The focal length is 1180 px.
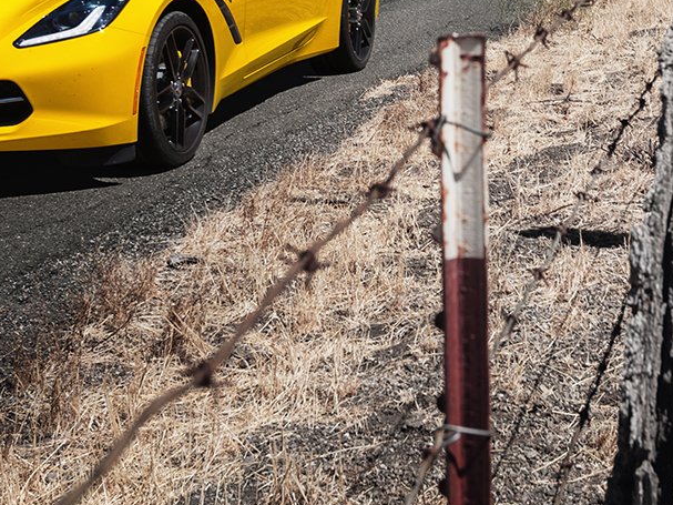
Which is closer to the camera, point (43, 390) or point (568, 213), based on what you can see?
point (43, 390)

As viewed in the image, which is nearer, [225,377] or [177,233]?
[225,377]

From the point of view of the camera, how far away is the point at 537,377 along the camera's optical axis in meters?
3.64

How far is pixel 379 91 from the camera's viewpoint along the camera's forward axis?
7.61 meters

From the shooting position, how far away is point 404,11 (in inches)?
442

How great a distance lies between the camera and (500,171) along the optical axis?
595 centimetres

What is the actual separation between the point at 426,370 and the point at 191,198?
2089 mm

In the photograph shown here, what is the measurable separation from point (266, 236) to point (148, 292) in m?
0.65

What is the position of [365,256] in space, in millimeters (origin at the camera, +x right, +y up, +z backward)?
(120, -12, -4669)

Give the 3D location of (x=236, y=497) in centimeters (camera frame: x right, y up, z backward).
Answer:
(-24, -60, -306)

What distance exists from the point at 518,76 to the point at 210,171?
105 inches

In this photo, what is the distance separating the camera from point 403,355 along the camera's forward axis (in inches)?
152

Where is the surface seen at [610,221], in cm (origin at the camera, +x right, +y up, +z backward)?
(117, 13, -496)

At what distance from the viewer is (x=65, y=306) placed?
423 centimetres

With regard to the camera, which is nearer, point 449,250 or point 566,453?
point 449,250

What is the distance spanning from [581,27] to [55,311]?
21.2ft

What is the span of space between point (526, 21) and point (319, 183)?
4.91 meters

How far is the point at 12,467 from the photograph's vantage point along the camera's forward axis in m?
3.10

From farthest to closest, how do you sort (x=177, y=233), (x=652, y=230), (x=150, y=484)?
(x=177, y=233) → (x=150, y=484) → (x=652, y=230)

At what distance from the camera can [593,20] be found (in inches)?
389

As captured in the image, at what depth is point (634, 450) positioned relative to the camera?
5.44 feet

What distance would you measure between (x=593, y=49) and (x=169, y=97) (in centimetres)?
416

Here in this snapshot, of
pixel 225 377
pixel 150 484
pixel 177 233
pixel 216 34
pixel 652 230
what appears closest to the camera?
pixel 652 230
